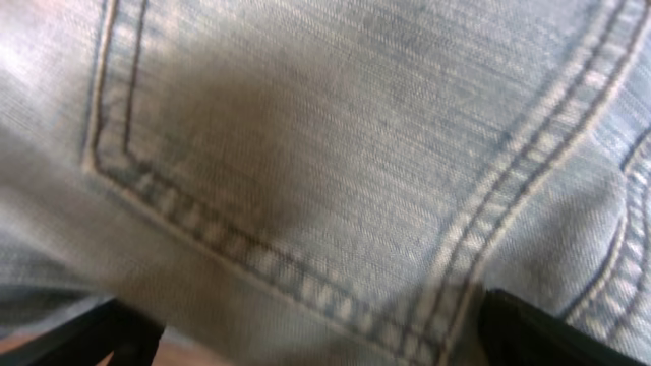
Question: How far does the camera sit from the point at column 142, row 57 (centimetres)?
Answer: About 8.7 cm from the camera.

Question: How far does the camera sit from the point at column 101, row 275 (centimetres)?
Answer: About 8.3 cm from the camera.

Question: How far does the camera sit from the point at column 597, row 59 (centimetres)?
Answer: About 8.7 cm from the camera.

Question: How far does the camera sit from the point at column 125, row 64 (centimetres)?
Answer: About 8.5 cm from the camera.

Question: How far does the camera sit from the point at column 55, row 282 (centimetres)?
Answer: About 8.6 cm from the camera.

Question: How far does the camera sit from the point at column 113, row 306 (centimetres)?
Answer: About 7.5 cm from the camera.

